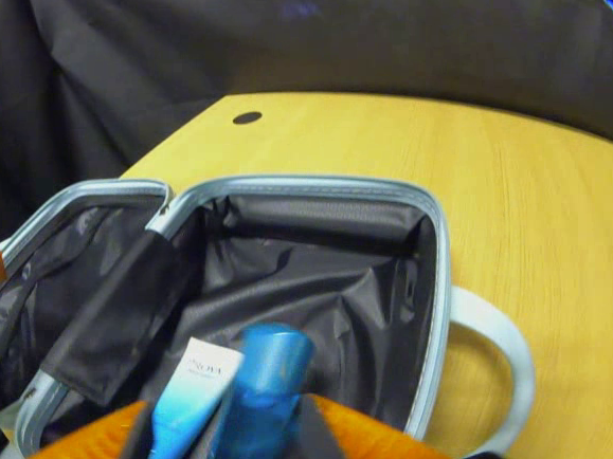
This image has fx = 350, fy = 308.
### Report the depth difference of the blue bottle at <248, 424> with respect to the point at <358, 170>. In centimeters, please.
-33.4

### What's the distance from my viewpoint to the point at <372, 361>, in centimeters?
23.5

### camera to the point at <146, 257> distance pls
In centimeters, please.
26.1

